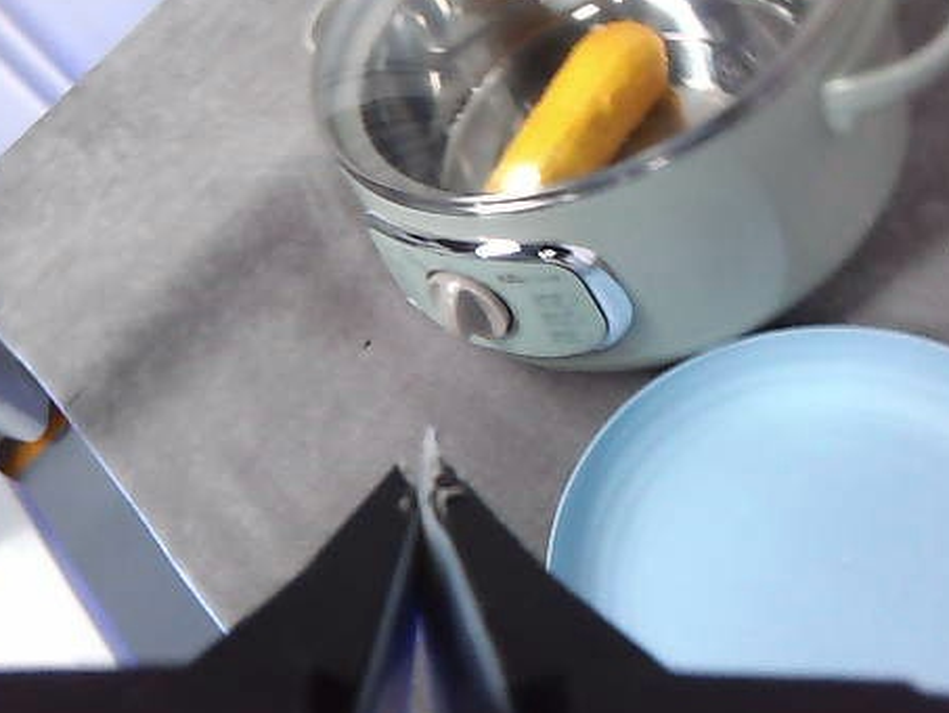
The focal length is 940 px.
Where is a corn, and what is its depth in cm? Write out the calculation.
Pixel: (608, 84)
Endpoints: (542, 93), (621, 145)
Size in pixels = √((621 - 542)² + (145 - 93)²) = 95 px
True size ≈ 4.4 cm
Distance from the camera = focal length · true size / size in pixels = 940 · 4.4 / 95 = 43.5 cm
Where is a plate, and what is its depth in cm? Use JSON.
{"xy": [818, 500], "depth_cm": 36.3}
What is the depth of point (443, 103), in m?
0.479
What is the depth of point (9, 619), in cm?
51.5
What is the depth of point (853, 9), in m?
0.326
